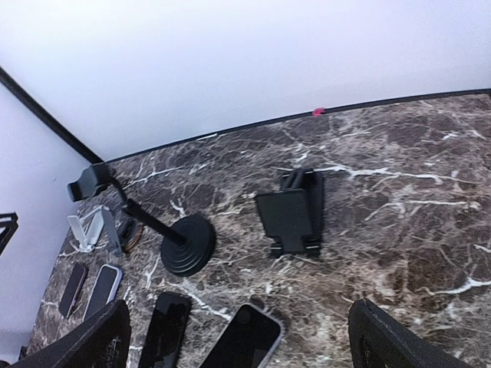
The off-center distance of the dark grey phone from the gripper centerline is 8 mm to the right.
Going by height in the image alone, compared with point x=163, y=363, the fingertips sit higher.
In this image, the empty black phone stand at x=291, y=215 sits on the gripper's right.
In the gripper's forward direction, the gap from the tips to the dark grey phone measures 123 mm.
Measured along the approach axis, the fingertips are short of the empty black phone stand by 208 mm.
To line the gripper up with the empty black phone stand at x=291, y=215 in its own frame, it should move 64 mm to the right and 84 mm down.
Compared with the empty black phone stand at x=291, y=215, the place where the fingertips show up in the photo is lower.
